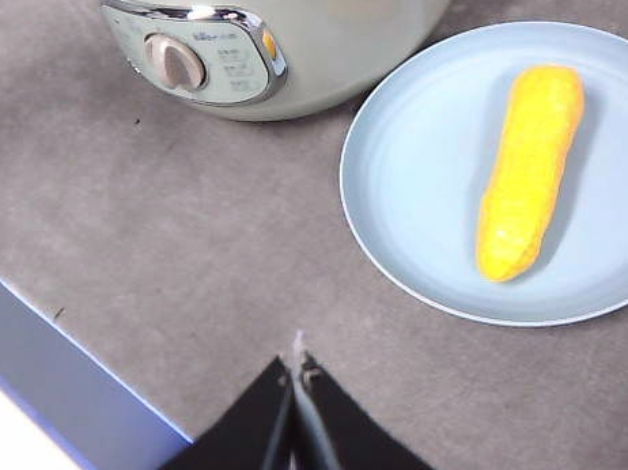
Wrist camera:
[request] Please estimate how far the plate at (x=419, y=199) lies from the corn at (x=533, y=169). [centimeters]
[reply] Approximately 6.9 cm
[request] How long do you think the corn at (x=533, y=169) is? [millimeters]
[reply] Approximately 127 mm
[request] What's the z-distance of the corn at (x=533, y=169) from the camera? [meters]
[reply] Approximately 0.325 m
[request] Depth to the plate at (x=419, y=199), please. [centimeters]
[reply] Approximately 37.0 cm
